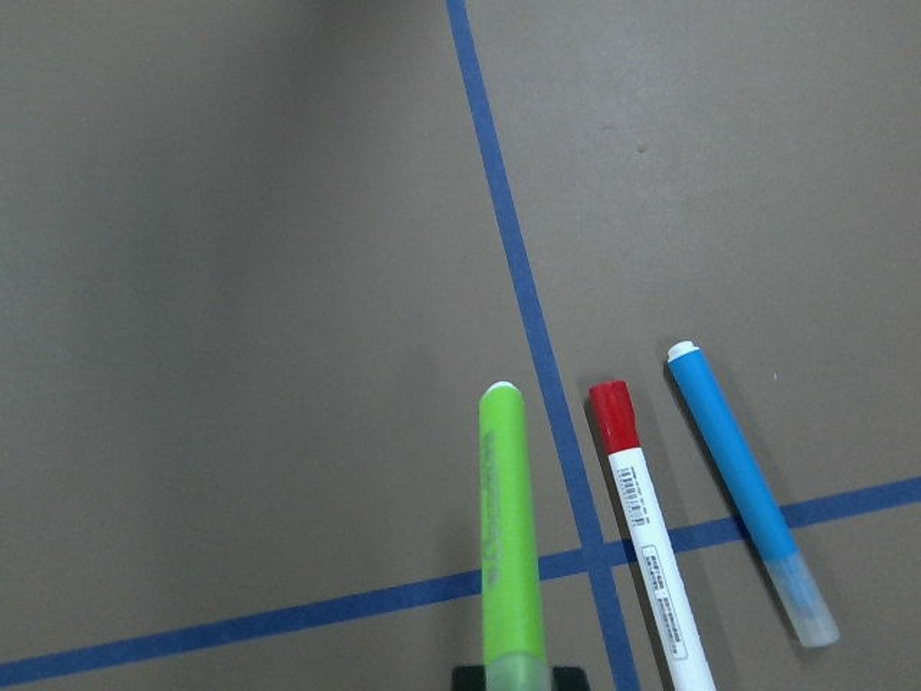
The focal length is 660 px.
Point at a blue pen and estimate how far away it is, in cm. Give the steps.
Pixel: (808, 611)
Edges: (676, 344), (824, 645)
Apparent span = sqrt((824 - 676)^2 + (645 - 344)^2) = 335 px
Real span: about 13.3 cm
Depth = focal length * real span / apparent span = 660 * 13.3 / 335 = 26.2 cm
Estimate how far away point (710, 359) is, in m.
0.305
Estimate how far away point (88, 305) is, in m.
0.341
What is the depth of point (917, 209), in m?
0.314
